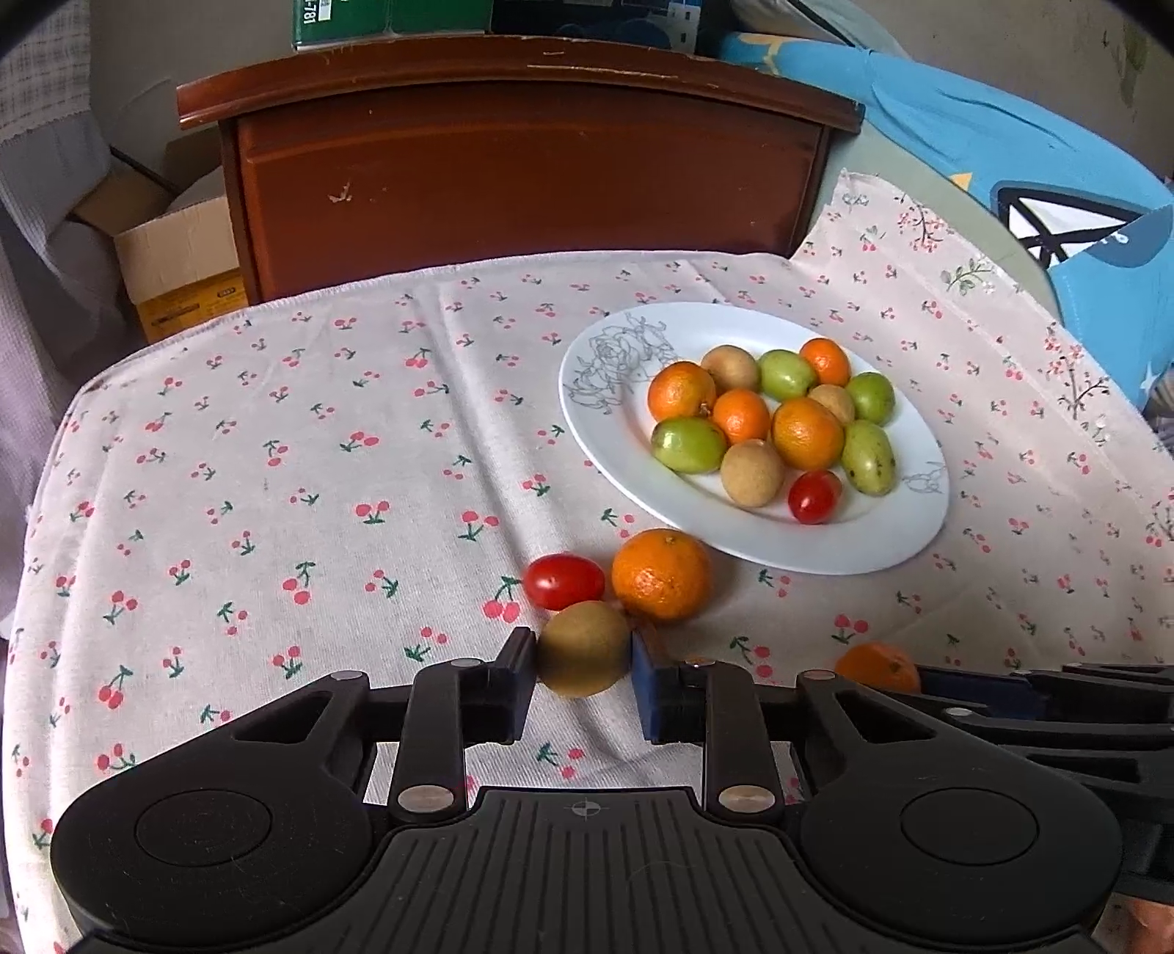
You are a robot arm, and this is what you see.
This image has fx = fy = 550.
Comparing the mandarin with the brown round fruit, the object at greater depth is the mandarin.
The physical width of the mandarin comes out to 34 mm.
Between the cherry-print cloth and the dark wooden cabinet, the nearer to the camera turns out to be the cherry-print cloth.
The distance separating the mandarin seen at (x=660, y=575) and the cherry-print cloth seen at (x=257, y=456) is roughly 190 mm.
